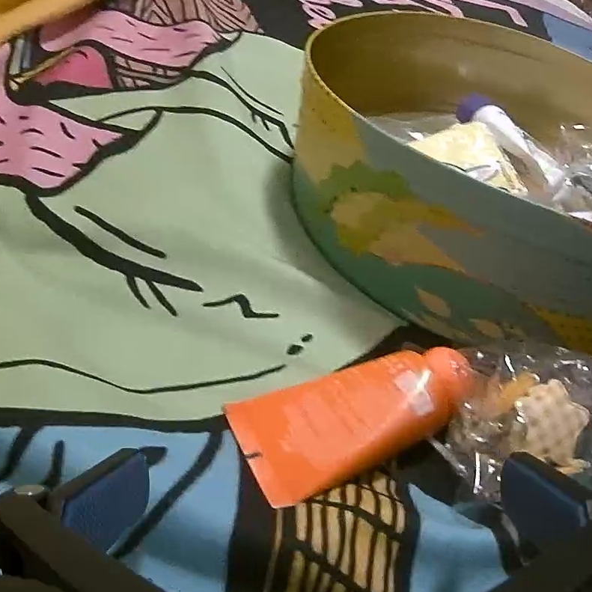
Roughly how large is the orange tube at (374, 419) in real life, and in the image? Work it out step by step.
Actual size ≈ 8.9 cm
Endpoints: (246, 459), (472, 389)
Size in pixels = √((472 - 246)² + (459 - 389)²) = 237 px
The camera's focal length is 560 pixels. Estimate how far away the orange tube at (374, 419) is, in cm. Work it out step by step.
Depth = focal length × actual size / size in pixels = 560 × 8.9 / 237 = 21.0 cm
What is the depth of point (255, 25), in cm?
48.7
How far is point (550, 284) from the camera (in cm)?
22.2
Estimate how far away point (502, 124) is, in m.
0.287
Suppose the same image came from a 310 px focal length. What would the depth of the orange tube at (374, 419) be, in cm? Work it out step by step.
Depth = focal length × actual size / size in pixels = 310 × 8.9 / 237 = 11.6 cm
